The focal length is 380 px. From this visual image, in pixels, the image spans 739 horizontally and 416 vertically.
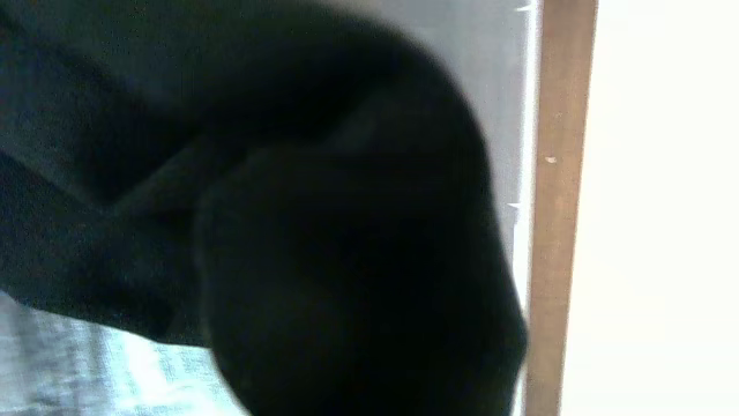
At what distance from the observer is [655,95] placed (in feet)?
1.00

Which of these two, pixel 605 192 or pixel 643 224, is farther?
pixel 605 192

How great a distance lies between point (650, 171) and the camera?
31.6 centimetres

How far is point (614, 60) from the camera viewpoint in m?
0.33

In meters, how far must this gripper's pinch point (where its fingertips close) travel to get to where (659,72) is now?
0.34

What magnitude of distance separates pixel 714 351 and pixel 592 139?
19.9 centimetres

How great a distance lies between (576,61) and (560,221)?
0.500 feet

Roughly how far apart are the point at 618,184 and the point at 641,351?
15.6 cm

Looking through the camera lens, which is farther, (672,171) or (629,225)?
(629,225)

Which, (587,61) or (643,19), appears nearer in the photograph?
(643,19)

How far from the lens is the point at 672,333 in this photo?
0.32 m

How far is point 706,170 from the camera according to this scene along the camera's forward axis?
11.05 inches

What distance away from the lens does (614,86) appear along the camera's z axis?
0.33 metres

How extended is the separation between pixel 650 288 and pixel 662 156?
0.380ft

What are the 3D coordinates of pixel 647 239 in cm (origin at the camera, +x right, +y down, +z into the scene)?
(24.7, 2.9, 32.6)

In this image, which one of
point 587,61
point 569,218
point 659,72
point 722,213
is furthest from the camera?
point 569,218

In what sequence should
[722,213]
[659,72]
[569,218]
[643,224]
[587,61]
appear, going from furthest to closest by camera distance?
[569,218] → [587,61] → [643,224] → [659,72] → [722,213]

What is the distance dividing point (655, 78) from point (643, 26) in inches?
1.74

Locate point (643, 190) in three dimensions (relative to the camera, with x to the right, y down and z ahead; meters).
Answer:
(0.241, -0.014, 0.322)

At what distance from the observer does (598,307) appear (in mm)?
376

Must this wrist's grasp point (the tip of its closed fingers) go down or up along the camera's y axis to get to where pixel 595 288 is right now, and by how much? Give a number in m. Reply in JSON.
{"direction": "down", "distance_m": 0.048}

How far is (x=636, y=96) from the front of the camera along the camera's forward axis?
12.49 inches

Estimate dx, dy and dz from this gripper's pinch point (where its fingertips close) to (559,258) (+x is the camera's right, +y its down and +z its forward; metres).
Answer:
(0.201, 0.019, 0.292)

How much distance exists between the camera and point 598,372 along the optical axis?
0.39 meters

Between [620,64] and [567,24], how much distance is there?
5.8 centimetres

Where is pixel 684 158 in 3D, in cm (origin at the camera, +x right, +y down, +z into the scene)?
(25.1, -3.8, 29.3)
